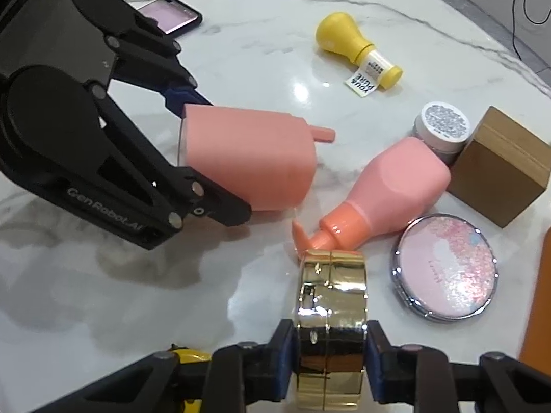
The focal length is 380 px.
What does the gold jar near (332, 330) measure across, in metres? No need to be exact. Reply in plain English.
The estimated width of the gold jar near (332, 330) is 0.02 metres.
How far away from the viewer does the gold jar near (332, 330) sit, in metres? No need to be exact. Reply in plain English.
The gold jar near (332, 330) lies at roughly 0.12 metres from the camera.
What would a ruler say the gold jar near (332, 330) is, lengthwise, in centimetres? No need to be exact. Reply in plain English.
Along its longest axis, the gold jar near (332, 330) measures 6 centimetres.
